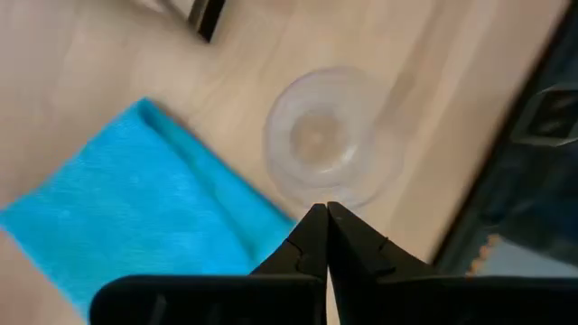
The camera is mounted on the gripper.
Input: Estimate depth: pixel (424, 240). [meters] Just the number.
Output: 0.246
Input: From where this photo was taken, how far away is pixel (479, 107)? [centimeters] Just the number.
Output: 23.4
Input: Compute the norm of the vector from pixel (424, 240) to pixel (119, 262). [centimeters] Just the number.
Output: 24.3
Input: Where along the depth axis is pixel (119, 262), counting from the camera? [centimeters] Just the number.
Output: 21.7
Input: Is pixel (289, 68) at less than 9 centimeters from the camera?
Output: No.
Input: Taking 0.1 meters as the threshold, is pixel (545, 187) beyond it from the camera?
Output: Yes.
